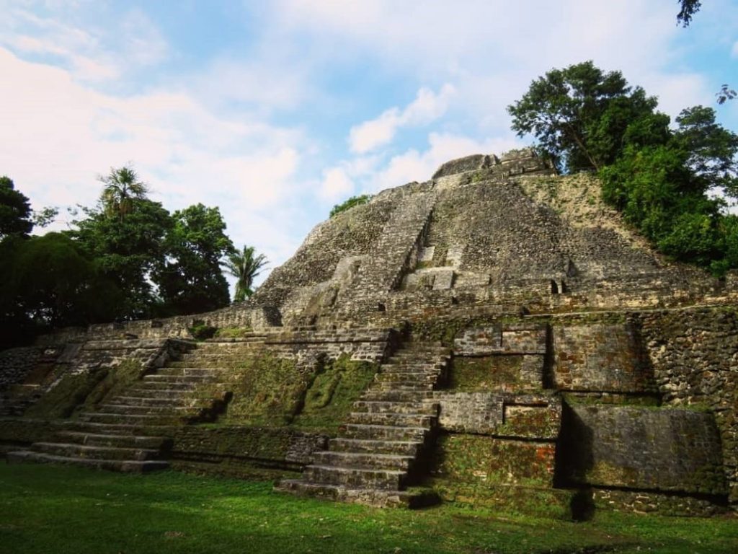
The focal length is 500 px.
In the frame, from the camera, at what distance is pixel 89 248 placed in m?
21.7

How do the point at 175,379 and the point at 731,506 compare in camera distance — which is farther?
the point at 175,379

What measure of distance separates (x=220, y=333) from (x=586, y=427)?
11883 mm

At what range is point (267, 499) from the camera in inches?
214

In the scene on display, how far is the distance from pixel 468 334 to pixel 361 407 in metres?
2.27

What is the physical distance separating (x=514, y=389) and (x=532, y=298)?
162 inches

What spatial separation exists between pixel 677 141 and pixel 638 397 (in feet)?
47.1

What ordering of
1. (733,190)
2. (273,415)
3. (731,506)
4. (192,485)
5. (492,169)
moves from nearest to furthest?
(731,506) < (192,485) < (273,415) < (733,190) < (492,169)

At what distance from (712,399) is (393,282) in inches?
399

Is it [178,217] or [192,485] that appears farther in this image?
[178,217]

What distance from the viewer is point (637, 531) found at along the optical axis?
4707mm

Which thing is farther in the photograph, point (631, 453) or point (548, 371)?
point (548, 371)

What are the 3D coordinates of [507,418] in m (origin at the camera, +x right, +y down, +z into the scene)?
(1.66, 1.71, 6.07)

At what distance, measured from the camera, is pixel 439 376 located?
24.3 feet

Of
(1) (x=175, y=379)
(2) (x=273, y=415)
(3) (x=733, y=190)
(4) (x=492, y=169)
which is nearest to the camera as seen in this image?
(2) (x=273, y=415)

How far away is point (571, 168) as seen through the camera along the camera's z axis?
2422 centimetres

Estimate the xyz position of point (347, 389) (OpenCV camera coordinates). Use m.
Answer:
(-0.34, 1.77, 7.96)

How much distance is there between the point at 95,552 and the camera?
11.7ft

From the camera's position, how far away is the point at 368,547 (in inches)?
151

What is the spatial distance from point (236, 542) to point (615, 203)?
1728cm

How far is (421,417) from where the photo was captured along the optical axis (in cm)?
648

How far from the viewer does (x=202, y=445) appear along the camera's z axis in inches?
285

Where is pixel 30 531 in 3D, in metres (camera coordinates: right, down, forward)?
(-2.67, 2.00, 3.96)
